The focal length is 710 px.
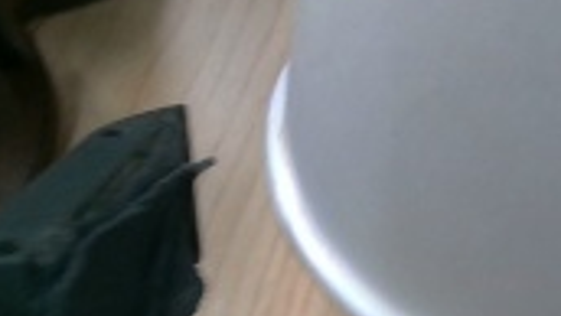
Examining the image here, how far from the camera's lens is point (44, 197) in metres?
0.08

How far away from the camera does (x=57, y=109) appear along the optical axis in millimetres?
225

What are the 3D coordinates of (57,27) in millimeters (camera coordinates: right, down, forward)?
(-68, -41, 238)

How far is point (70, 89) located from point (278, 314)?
93mm

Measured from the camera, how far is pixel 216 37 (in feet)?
0.79

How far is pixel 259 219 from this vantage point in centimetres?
21.3

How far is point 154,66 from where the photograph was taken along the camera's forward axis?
9.23 inches

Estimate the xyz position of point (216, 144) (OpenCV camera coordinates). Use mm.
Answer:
(-18, -4, 223)

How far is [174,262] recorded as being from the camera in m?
0.09

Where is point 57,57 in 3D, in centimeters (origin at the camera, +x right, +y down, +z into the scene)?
(-6.7, -3.1, 23.4)

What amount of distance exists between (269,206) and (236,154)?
0.02m

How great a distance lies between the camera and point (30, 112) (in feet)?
0.69

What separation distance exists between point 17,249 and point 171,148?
25 mm

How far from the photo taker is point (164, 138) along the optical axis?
92mm

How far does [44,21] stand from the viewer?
0.24m
